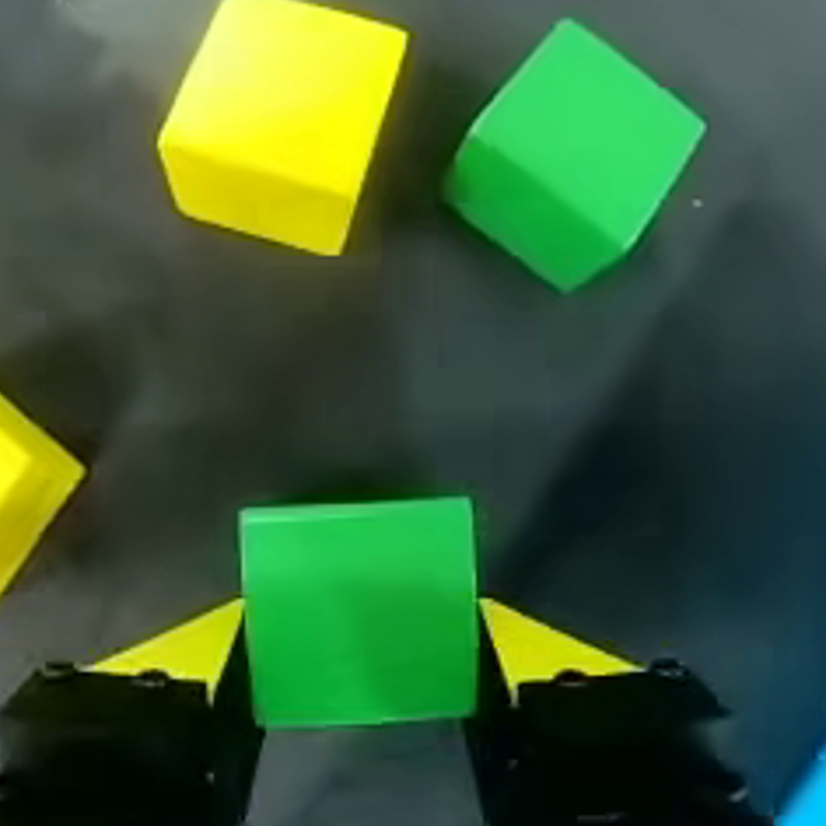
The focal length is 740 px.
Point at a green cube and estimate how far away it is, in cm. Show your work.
Location: (358, 582)
Endpoints: (242, 620), (480, 608)
Apparent span = √((480 − 242)² + (620 − 608)²) = 238 px
Actual span ≈ 2.9 cm
Depth = focal length × actual span ÷ apparent span = 740 × 2.9 ÷ 238 = 9.0 cm
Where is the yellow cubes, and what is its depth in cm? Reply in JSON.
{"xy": [281, 117], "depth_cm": 9.8}
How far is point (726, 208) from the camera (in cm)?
13.5
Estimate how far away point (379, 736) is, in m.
0.109
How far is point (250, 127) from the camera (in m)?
0.098
